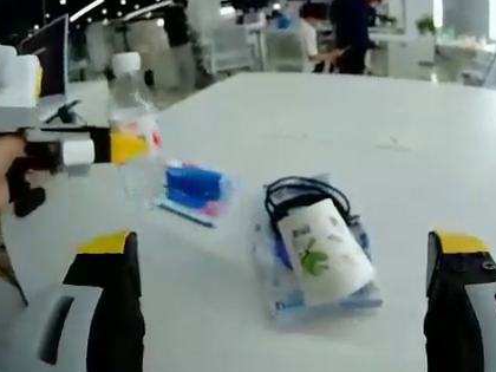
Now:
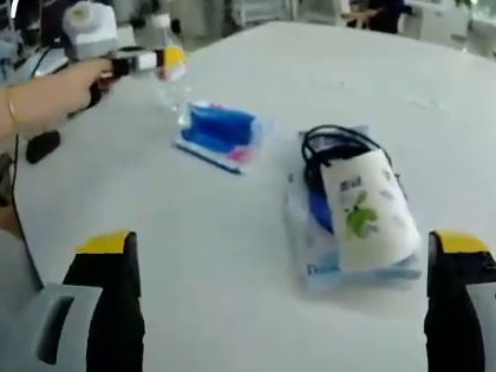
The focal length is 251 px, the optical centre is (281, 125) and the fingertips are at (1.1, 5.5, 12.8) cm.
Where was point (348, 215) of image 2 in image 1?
[302, 258]
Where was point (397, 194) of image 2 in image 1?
[345, 236]
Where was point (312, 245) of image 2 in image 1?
[279, 284]
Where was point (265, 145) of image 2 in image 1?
[235, 199]
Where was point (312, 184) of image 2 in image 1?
[276, 232]
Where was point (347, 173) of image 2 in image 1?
[297, 222]
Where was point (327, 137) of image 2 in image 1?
[290, 188]
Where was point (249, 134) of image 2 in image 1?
[218, 190]
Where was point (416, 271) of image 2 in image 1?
[376, 299]
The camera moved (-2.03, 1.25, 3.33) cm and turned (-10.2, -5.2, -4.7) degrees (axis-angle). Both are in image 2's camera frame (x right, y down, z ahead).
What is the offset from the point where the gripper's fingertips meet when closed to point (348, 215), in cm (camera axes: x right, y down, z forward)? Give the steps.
Match in image 1: (302, 258)
Lens distortion: too large to triangulate
Depth ≈ 16.1 cm
Right of the camera ≈ 4.7 cm
Down from the camera ≈ 6.2 cm
Offset = (right, down, depth) - fingertips = (4.7, 6.2, 16.1) - (1.1, 5.5, 12.8) = (3.6, 0.7, 3.3) cm
Would closing now pinch that exact spot? no
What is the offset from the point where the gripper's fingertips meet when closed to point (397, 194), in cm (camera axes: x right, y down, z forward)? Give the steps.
Match in image 1: (345, 236)
Lens distortion: too large to triangulate
Depth ≈ 16.2 cm
Right of the camera ≈ 8.3 cm
Down from the camera ≈ 4.9 cm
Offset = (right, down, depth) - fingertips = (8.3, 4.9, 16.2) - (1.1, 5.5, 12.8) = (7.2, -0.6, 3.4) cm
Would closing now pinch that exact spot? no
